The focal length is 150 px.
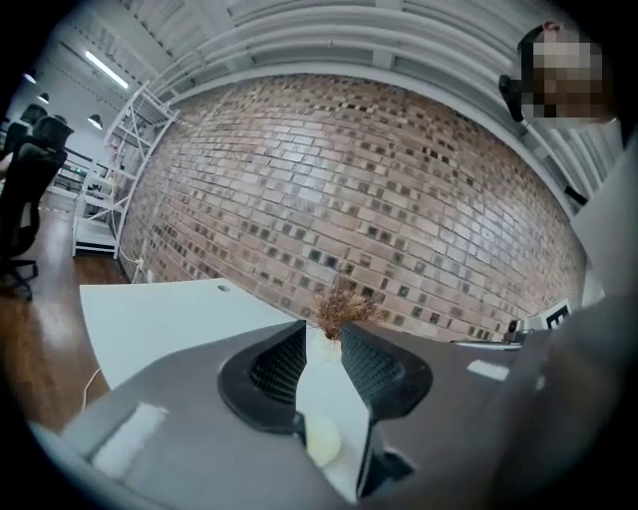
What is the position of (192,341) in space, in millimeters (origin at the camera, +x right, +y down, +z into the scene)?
(-301, 213, 257)

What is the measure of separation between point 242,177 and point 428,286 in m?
1.072

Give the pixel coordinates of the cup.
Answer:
[320, 438]

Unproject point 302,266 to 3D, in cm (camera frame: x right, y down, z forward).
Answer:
(-8.0, 6.7, 64.1)

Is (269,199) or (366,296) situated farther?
(269,199)

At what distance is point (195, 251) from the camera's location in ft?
2.390

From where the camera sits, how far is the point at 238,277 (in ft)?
2.213

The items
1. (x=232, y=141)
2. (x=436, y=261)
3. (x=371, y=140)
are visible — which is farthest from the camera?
(x=232, y=141)

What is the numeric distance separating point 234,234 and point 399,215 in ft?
2.587

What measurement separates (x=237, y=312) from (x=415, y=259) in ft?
2.392

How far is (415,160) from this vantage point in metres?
0.620

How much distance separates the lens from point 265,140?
0.742m

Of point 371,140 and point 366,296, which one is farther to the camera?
point 371,140

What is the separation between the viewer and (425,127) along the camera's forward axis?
2.057 ft

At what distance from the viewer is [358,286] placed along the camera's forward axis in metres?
0.604

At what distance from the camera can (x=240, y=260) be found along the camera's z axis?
682mm

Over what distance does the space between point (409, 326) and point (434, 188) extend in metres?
0.649

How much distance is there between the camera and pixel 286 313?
62.9 cm
